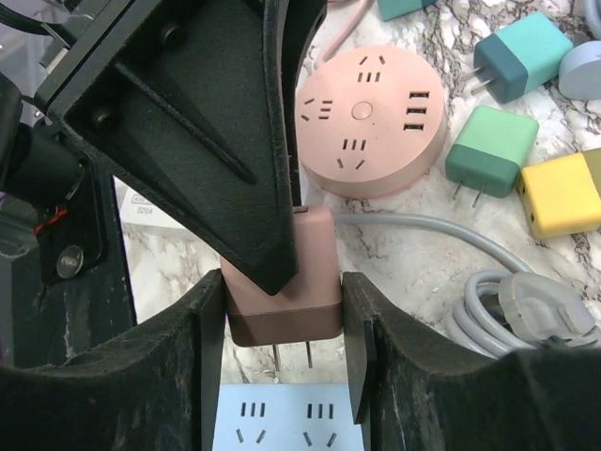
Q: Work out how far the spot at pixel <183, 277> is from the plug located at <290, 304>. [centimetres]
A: 20 centimetres
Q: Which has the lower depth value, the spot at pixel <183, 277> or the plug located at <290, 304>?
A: the plug located at <290, 304>
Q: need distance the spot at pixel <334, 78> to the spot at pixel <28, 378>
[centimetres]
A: 29 centimetres
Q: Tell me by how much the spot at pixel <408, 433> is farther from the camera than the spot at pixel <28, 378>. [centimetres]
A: 2 centimetres
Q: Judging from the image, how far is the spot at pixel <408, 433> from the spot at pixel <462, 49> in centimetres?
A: 30 centimetres
